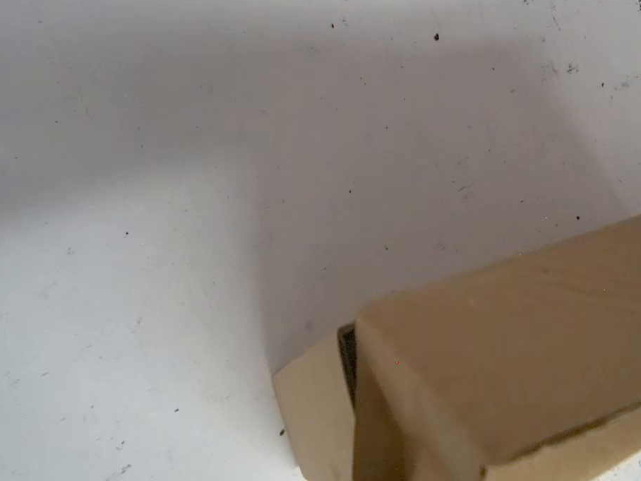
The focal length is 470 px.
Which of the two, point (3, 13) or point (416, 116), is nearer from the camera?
point (3, 13)

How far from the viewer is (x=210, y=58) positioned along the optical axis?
0.890ft

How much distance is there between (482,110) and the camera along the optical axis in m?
0.304

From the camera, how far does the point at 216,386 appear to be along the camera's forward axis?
0.248 m

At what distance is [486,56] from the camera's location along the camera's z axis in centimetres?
31.1

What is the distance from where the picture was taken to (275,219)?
26.6 centimetres

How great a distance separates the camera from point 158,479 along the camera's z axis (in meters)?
0.237

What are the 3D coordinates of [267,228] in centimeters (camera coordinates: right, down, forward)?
(-2.6, -0.6, 26.4)

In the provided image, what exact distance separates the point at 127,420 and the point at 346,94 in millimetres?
195

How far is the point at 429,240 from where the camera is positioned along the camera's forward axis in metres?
0.283

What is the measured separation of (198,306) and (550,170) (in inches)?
9.41

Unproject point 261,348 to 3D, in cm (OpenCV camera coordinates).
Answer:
(-2.8, 5.2, 25.4)

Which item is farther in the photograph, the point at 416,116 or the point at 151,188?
the point at 416,116

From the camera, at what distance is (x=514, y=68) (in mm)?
315

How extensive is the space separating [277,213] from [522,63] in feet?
0.653

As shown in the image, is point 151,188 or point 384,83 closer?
point 151,188

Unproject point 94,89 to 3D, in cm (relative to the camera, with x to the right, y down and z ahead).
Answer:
(-10.6, -6.9, 25.7)

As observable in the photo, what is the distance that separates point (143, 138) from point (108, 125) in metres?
0.016

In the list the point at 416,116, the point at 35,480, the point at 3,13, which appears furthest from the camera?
the point at 416,116

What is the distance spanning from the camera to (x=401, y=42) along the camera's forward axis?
0.977 ft

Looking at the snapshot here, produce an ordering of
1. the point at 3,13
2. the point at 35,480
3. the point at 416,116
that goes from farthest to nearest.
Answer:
the point at 416,116
the point at 3,13
the point at 35,480

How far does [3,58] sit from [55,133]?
0.125 ft

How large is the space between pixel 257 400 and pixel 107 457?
0.067 metres
